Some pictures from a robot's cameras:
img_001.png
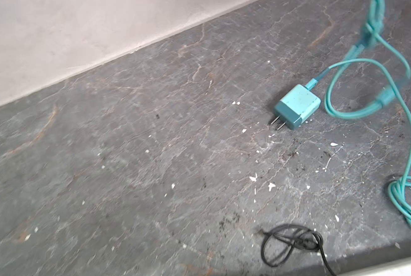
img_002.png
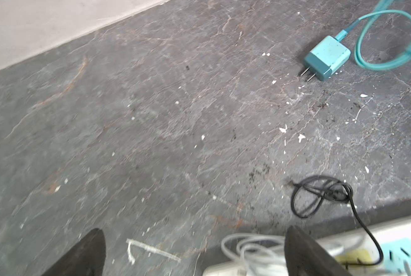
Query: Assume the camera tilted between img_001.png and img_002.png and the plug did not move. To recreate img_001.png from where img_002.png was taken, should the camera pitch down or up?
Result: Up.
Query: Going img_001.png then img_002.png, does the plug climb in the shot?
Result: Yes.
